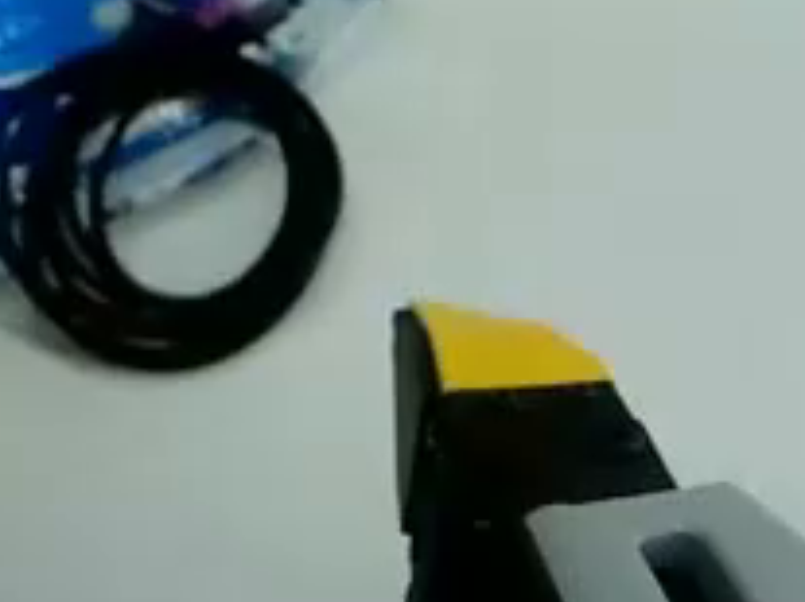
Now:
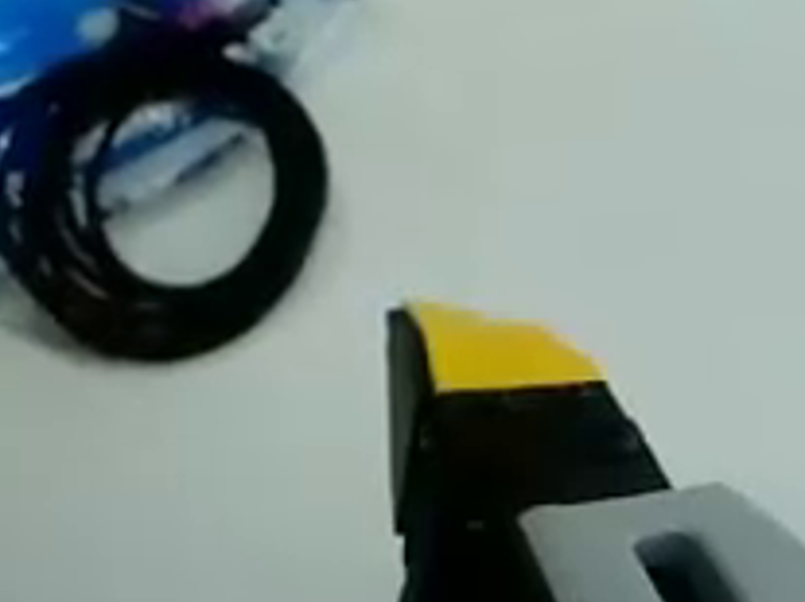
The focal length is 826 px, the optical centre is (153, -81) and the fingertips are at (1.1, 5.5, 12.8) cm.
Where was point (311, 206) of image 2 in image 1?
[324, 214]
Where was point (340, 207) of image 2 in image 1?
[353, 213]
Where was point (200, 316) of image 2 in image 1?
[205, 327]
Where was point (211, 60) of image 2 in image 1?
[227, 59]
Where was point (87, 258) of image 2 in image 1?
[89, 262]
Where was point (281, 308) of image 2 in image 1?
[290, 319]
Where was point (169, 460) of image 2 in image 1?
[170, 468]
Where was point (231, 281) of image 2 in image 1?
[238, 291]
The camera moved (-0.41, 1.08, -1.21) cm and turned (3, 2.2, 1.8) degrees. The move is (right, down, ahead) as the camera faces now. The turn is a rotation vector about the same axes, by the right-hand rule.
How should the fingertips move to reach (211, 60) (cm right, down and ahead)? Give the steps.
In image 1: (227, 59)
Lens distortion: small
With the camera's turn undone = (227, 59) rotated by (-3, -2.2, -1.8) degrees = (201, 102)
Disparity in y = 102 - 60 = 42 px
Pixels from centre = 102 - (-81) = 183 px
Depth = (focal length * move down - pixels from centre * move ahead) / disparity = (826 * 1.08 - 183 * (-1.21)) / 42 = (892.08 - (-221.43)) / 42 = 1113.51 / 42 = 26.5 cm
Right of the camera = (x - centre x) * depth / focal length = (211 - 153) * 26.5 / 826 = 1.9 cm
Down from the camera = (y - centre y) * depth / focal length = (60 - (-81)) * 26.5 / 826 = 4.5 cm
Offset = (right, down, depth) - fingertips = (1.9, 4.5, 26.5) - (1.1, 5.5, 12.8) = (0.8, -1.0, 13.7) cm
Between the fingers? no
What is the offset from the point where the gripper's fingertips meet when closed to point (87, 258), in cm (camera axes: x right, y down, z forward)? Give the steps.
In image 1: (89, 262)
Lens distortion: large, but it mostly cancels out here
With the camera's turn undone = (89, 262) rotated by (-3, -2.2, -1.8) degrees = (67, 318)
Disparity in y = 318 - 258 = 60 px
Pixels from centre = 318 - (-81) = 399 px
Depth = (focal length * move down - pixels from centre * move ahead) / disparity = (826 * 1.08 - 399 * (-1.21)) / 60 = (892.08 - (-482.79)) / 60 = 1374.87 / 60 = 22.9 cm
Right of the camera ≈ -2.0 cm
Down from the camera ≈ 10.1 cm
Offset = (right, down, depth) - fingertips = (-2.0, 10.1, 22.9) - (1.1, 5.5, 12.8) = (-3.1, 4.6, 10.1) cm
Between the fingers? no
